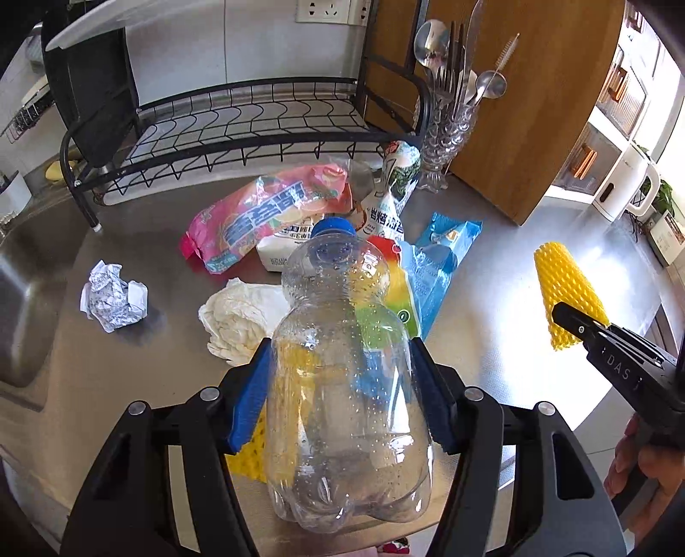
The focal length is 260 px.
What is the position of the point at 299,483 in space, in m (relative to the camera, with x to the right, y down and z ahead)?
(-0.014, 0.064, 0.063)

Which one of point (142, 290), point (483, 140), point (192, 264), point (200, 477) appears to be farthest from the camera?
point (483, 140)

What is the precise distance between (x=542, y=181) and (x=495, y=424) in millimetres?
317

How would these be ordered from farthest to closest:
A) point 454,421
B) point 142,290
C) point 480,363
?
point 480,363 > point 142,290 > point 454,421

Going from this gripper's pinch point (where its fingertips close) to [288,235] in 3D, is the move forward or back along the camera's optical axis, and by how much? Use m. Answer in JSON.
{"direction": "forward", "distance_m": 0.076}

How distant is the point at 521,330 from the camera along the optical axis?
8.32 inches

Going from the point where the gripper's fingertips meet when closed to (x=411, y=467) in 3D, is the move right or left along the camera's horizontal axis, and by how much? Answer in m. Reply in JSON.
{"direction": "right", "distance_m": 0.022}

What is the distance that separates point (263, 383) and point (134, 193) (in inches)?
10.98

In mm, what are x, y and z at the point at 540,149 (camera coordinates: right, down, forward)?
(235, -151, 221)

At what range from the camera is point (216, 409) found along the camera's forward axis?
6.6cm

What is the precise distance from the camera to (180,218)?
240 mm

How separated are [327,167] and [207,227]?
4.54 inches

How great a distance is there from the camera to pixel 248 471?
0.398ft

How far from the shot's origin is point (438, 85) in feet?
0.68

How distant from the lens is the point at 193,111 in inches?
12.84

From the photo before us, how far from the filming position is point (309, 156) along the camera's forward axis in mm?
254

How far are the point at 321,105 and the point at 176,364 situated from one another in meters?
0.39

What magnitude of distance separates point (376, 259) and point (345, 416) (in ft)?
0.28

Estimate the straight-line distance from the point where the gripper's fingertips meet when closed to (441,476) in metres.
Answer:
0.12

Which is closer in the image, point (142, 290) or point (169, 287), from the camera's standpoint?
point (142, 290)

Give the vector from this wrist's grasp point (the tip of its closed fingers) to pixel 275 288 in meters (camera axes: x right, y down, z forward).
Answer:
(-0.048, -0.026, 0.050)

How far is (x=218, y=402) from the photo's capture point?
68 millimetres

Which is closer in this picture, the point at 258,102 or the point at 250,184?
the point at 250,184

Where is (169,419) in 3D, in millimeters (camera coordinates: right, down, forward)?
(-56, 46, 62)

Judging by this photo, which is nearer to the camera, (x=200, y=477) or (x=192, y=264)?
(x=200, y=477)

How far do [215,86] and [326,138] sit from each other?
286 millimetres

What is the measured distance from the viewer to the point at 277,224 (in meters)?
0.21
